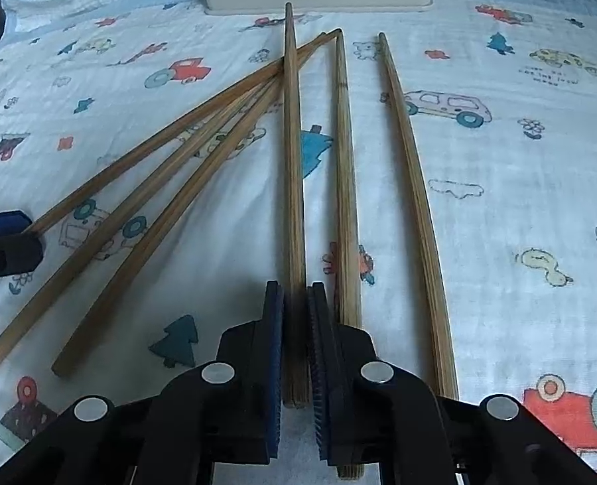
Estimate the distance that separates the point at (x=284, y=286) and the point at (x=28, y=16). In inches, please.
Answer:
Close to 22.3 inches.
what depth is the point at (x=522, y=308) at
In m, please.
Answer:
0.119 metres, roughly.
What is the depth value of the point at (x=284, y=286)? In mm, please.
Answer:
It's 137 millimetres away.
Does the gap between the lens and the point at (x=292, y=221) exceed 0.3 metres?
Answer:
No.
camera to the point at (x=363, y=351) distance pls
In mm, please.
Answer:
Looks like 93 millimetres.
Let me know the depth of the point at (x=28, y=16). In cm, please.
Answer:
Somewhere near 41.5 centimetres.
